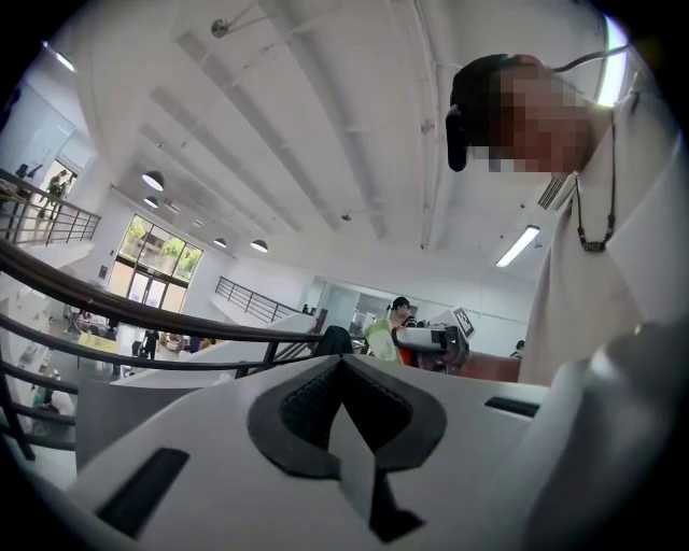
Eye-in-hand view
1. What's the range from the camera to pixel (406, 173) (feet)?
Somewhere near 7.5 ft.
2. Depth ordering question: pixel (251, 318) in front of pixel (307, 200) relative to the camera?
no
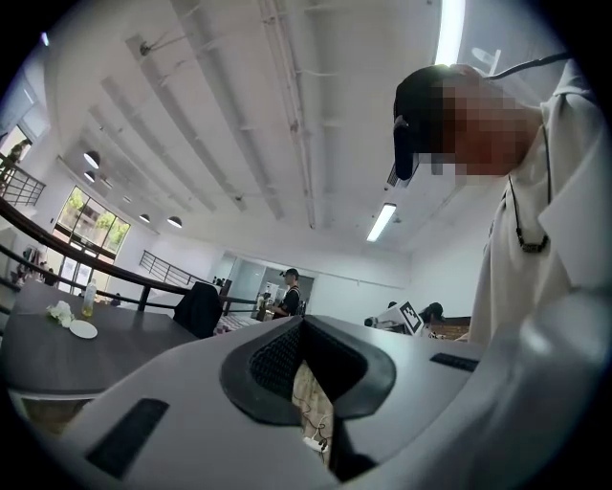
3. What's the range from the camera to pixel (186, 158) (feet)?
Somewhere near 9.7 ft.
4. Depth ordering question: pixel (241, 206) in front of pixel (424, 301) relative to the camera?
no
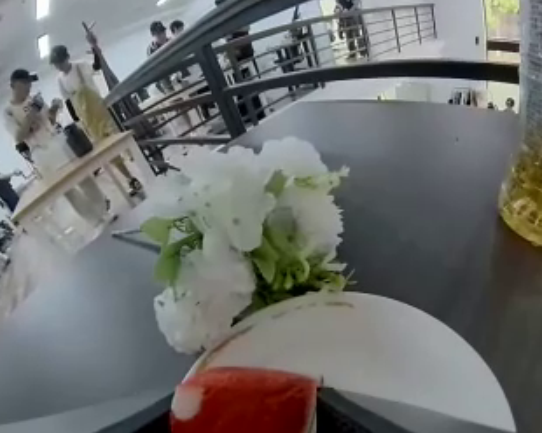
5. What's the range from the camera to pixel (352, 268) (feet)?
Somewhere near 0.5 ft.
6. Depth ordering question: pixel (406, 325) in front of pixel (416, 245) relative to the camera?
yes
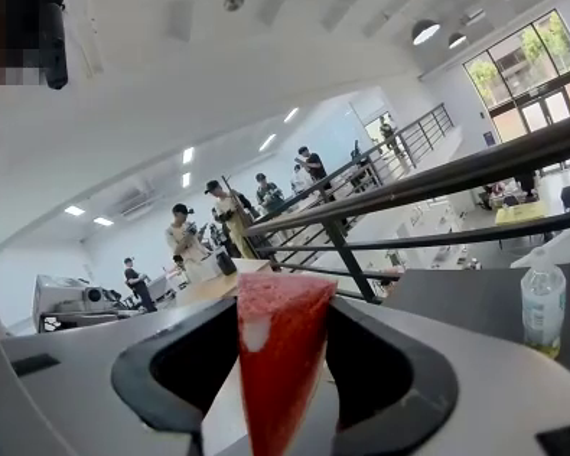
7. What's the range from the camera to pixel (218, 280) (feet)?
Somewhere near 6.6 ft.
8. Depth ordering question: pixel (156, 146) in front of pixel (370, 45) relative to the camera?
yes
